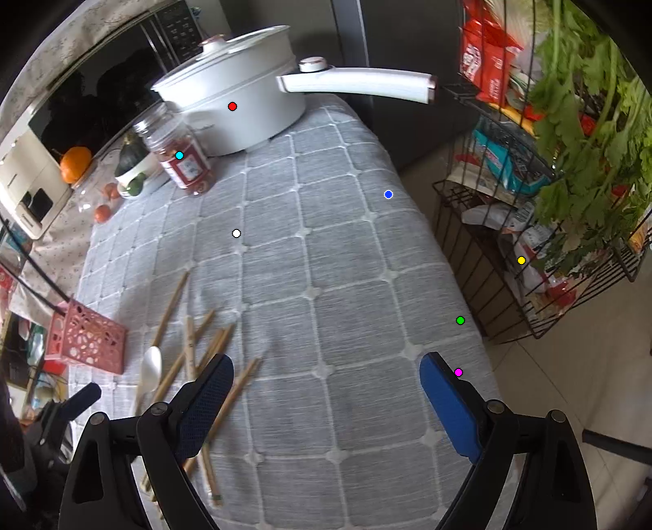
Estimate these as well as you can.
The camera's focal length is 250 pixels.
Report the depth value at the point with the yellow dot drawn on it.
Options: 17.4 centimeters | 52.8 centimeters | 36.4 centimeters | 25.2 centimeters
25.2 centimeters

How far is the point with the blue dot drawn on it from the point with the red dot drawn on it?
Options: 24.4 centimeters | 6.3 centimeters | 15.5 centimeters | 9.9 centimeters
24.4 centimeters

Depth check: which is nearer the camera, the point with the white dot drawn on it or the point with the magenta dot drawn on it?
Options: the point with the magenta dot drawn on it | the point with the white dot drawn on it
the point with the magenta dot drawn on it

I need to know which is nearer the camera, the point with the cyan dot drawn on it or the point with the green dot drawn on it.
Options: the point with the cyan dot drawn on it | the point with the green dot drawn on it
the point with the green dot drawn on it

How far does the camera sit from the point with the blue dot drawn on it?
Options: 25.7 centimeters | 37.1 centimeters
25.7 centimeters

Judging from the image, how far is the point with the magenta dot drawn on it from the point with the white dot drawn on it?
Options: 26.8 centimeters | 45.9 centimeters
26.8 centimeters

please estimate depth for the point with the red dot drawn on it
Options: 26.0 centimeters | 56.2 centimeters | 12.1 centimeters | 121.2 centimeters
26.0 centimeters

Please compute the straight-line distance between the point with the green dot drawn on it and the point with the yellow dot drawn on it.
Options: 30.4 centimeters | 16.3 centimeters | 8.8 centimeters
16.3 centimeters

